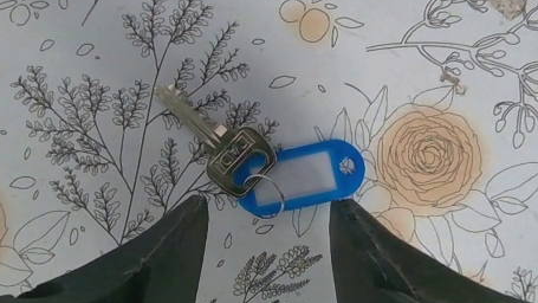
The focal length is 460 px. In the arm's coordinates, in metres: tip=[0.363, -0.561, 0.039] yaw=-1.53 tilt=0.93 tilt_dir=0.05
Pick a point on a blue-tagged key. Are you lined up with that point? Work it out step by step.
Blue-tagged key: pixel (296, 178)
Spot straight below the gripper: (268, 204)
Gap right in the image ~ 0.010 m
Gap up in the image ~ 0.010 m
Image right, in the arm's axes = (cos(yaw), sin(yaw)) = (cos(-1.53), sin(-1.53)) = (0.041, -0.999)
Image up, in the arm's axes = (-sin(yaw), cos(yaw)) = (0.999, 0.041)
Move = gap right * image right + gap up * image up = 0.010 * (0.041, -0.999) + 0.010 * (0.999, 0.041) = (0.010, -0.010) m
Target = tip + move = (0.363, -0.561) + (0.010, -0.010) = (0.373, -0.571) m
Distance to move = sqrt(0.010**2 + (-0.010)**2) = 0.014 m
Lined up (within 0.02 m)? 0.014 < 0.02, so yes
